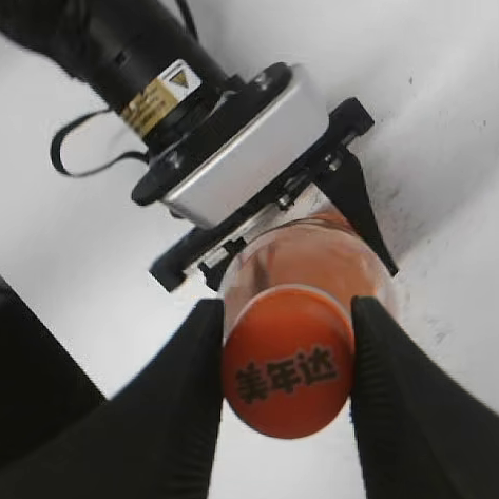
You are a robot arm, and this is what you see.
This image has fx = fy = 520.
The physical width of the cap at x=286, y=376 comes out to 1.0 inches.
